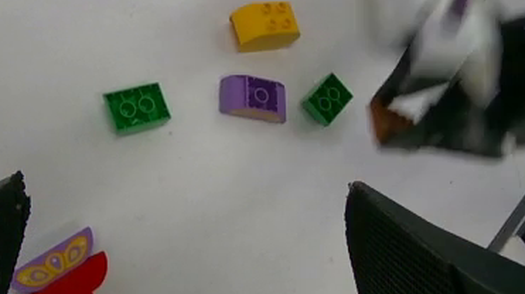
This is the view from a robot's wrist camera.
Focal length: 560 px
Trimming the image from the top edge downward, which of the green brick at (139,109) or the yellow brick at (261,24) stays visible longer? the green brick
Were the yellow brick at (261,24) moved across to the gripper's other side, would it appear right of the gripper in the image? no
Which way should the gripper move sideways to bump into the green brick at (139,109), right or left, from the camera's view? left
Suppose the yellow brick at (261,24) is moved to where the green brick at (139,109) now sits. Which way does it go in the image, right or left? left
